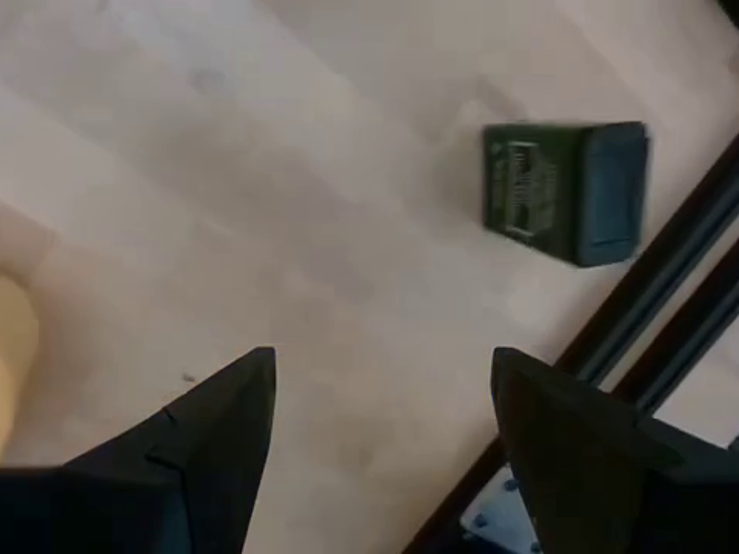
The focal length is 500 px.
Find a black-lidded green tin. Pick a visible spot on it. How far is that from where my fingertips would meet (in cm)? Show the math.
Where the fingertips would meet: pixel (386, 364), depth ≈ 10.9 cm
Black-lidded green tin: pixel (565, 170), depth ≈ 20.4 cm
Forward = object depth − fingertip depth = 20.4 − 10.9 = 9.5 cm
Right of the fingertips ≈ 8.3 cm
Down from the fingertips ≈ -6.3 cm
Straight-line distance = √(forward² + right² + down²) = √(9.5² + 8.3² + (-6.3)²) = 14.1 cm
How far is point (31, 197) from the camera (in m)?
0.23
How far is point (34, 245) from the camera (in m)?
0.23
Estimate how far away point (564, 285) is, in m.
0.30
